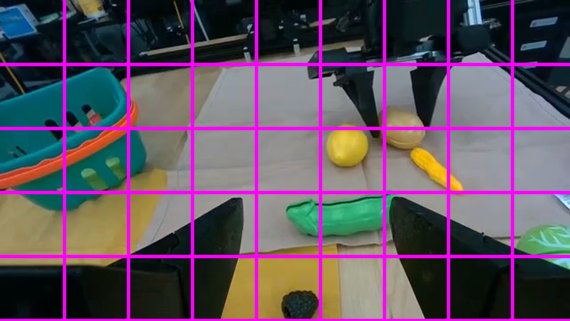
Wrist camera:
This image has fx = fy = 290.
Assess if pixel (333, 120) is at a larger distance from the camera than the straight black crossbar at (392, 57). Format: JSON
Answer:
{"value": true}
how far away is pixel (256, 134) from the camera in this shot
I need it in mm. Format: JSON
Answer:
{"value_mm": 396}
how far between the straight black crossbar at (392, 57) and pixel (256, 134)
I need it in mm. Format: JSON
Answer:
{"value_mm": 193}
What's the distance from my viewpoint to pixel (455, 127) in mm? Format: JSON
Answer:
{"value_mm": 335}
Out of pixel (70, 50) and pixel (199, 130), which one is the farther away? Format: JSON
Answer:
{"value": "pixel (70, 50)"}
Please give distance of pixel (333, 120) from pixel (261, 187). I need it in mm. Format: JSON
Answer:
{"value_mm": 144}
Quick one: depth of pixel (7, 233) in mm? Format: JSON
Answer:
{"value_mm": 330}
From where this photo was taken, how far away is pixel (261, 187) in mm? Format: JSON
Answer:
{"value_mm": 313}
